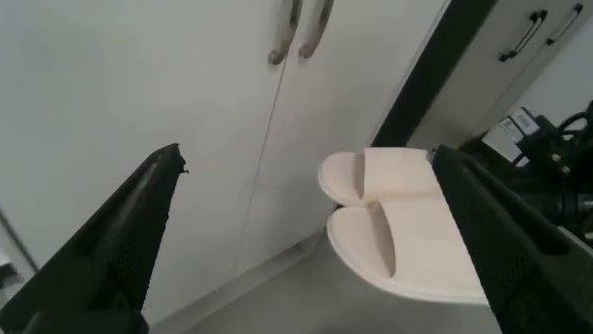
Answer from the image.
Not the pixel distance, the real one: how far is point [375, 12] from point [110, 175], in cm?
29.0 centimetres
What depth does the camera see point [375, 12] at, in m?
0.345 metres
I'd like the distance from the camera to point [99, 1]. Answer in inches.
6.2 inches
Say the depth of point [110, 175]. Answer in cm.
22.5 centimetres
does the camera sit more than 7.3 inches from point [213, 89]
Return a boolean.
true
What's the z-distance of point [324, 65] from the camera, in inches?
12.8 inches
